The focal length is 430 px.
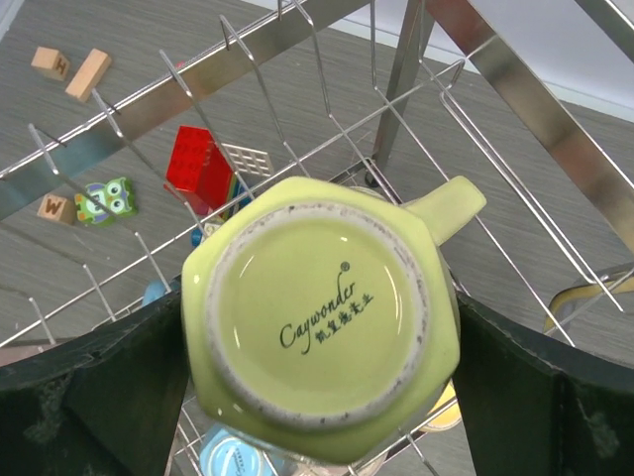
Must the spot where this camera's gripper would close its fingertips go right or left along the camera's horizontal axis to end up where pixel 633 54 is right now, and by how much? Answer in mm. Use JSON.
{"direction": "right", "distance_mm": 112}

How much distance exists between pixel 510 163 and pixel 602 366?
548 millimetres

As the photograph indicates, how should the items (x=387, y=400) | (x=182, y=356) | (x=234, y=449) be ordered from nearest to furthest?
(x=387, y=400) → (x=182, y=356) → (x=234, y=449)

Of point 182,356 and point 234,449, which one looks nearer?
point 182,356

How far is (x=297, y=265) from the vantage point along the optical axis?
0.308 feet

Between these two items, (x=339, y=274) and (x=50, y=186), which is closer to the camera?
(x=339, y=274)

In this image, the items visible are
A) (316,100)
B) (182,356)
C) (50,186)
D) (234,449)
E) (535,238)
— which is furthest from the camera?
(316,100)

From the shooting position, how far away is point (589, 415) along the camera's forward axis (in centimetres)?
6.2

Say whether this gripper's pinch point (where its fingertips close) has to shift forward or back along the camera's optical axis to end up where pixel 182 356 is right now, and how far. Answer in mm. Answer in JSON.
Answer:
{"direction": "back", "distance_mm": 19}

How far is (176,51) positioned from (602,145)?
61.2 centimetres

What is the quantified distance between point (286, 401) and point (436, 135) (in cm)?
54.8

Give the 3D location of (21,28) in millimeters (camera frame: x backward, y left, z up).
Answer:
(-641, 437, 310)

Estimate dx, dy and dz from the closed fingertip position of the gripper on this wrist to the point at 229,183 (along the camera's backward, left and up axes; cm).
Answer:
(-35.6, 10.3, 8.3)

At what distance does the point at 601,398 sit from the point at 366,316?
0.045 meters

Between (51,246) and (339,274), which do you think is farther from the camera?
(51,246)

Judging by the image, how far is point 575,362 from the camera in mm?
79

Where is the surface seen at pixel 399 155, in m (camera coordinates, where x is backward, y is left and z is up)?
(-0.575, -0.112, 0.111)

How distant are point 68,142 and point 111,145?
0.020 meters

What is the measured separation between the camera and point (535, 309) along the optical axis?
0.526 metres

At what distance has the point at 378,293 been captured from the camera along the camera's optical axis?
0.306 ft

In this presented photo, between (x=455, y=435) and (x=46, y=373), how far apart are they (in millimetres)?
516

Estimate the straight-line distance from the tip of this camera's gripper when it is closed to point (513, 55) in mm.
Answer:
153

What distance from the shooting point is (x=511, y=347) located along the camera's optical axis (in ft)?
0.293

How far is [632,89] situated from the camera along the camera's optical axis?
0.567m

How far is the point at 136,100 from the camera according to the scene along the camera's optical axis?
198 mm

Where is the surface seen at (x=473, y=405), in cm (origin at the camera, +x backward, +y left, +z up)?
(-11.2, -4.1, -4.4)

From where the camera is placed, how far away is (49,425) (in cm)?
6.9
